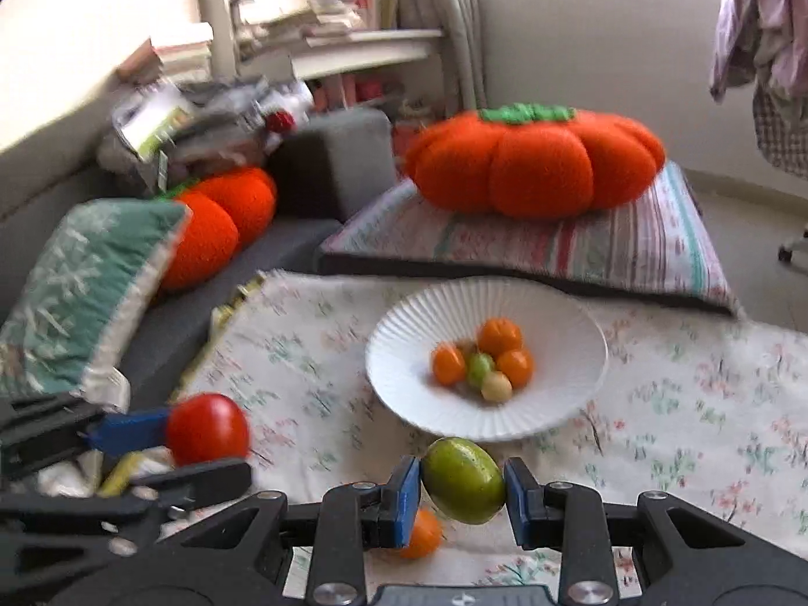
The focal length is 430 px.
If this photo were mirrored left to right, would the part of the white ribbed plate located at (563, 337) end up on the left half?
A: no
B: yes
B
After the wrist spins the camera 180 degrees about its viewing axis, where does the white ribbed plate located at (563, 337) appear, left or right?
A: left
B: right
A
